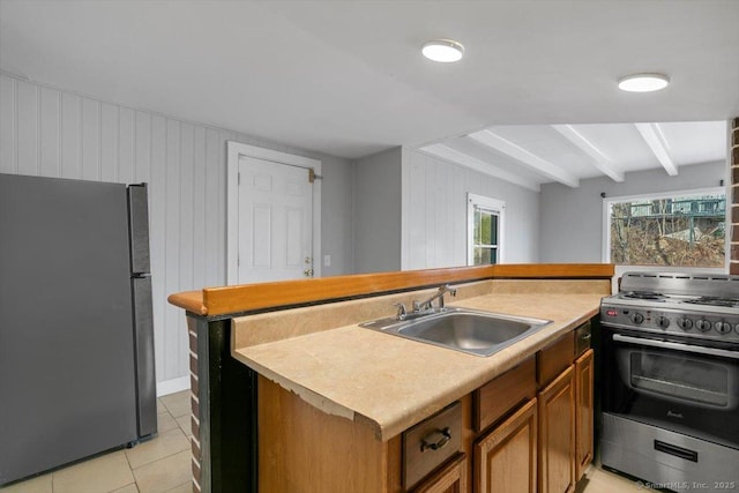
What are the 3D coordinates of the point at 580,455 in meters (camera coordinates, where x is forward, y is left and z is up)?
(1.69, -1.00, -1.00)

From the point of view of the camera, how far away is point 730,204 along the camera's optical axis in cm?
236

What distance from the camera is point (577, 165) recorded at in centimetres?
523

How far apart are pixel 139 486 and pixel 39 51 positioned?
7.69 ft

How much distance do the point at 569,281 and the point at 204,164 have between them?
2.97m

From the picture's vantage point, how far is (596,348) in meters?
1.89

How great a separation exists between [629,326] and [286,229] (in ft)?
9.34

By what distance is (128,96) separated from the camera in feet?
8.05

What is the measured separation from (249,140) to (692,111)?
3.43m

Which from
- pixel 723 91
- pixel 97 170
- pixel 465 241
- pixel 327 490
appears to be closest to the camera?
pixel 327 490

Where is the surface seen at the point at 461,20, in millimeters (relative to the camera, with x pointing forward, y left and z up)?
(1518, -393, 969)

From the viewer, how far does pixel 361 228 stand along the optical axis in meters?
4.08

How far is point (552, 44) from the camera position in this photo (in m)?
1.66

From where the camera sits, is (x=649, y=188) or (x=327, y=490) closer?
(x=327, y=490)

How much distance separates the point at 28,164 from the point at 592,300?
3.58m

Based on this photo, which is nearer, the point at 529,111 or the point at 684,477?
the point at 684,477

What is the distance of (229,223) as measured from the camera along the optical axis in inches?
124

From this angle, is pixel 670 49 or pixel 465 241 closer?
pixel 670 49

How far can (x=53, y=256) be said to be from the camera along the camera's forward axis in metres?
1.87

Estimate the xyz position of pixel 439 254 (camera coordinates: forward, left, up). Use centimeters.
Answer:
(432, -85, -10)

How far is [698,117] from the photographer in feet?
8.25

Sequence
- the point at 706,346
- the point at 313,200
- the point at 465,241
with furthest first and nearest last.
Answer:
the point at 465,241 → the point at 313,200 → the point at 706,346

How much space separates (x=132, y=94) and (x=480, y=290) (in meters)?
2.69
